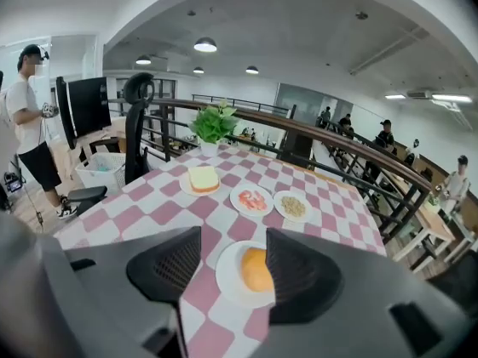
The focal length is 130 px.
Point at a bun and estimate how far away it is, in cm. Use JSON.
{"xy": [254, 269], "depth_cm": 20.3}
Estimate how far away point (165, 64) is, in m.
3.92
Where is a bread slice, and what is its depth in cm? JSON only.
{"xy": [203, 179], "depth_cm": 45.3}
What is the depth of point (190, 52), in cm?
437.6
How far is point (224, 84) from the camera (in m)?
5.53
